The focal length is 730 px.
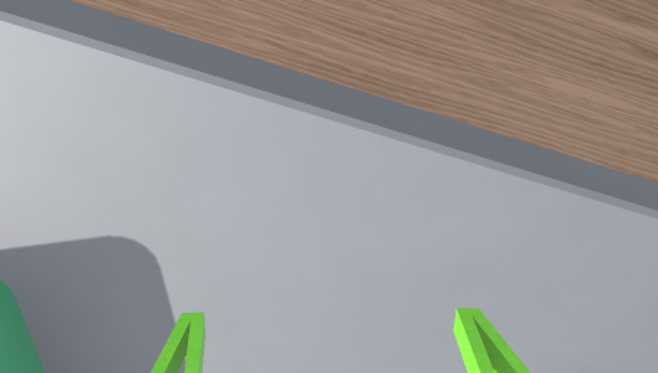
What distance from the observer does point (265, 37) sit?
97.0cm

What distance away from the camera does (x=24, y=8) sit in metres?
0.206

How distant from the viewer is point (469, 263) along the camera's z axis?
25.1 centimetres

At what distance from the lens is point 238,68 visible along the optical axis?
22.5cm

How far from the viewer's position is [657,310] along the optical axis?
26.7cm

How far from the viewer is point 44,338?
0.837 feet

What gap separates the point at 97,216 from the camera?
232mm

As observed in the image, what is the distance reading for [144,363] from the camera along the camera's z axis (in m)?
0.264
